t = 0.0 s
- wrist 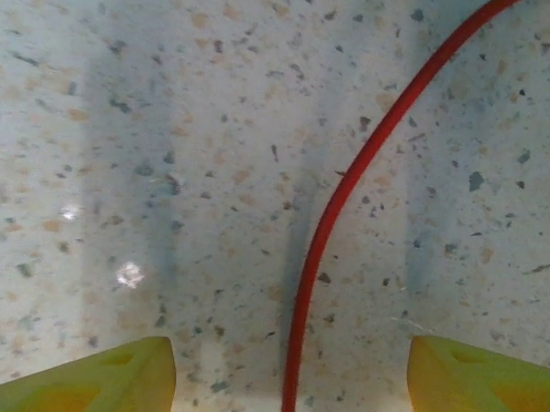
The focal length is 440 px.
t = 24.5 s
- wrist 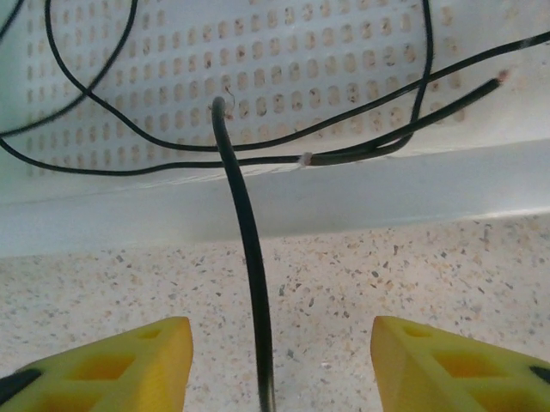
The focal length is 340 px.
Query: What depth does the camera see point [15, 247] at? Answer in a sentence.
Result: It's about 8.6cm away.
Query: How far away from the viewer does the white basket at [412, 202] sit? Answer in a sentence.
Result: That's 6.5cm.
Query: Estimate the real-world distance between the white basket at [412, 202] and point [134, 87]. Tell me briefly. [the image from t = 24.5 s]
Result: Close to 18.4cm.
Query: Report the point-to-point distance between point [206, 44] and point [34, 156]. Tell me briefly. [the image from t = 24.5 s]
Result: 12.8cm
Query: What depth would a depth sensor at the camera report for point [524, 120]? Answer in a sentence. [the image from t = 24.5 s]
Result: The depth is 15.2cm.
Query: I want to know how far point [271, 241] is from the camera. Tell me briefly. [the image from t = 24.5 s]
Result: Somewhere near 17.7cm.
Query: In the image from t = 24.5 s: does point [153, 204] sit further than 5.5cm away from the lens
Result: Yep.
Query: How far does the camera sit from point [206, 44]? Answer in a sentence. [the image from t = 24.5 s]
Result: It's about 18.8cm away.
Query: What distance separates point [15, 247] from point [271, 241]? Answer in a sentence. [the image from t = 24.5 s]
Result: I get 11.2cm.
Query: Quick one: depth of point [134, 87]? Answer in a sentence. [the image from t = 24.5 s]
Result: That's 19.6cm.
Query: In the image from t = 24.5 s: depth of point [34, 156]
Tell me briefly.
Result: 20.8cm from the camera.
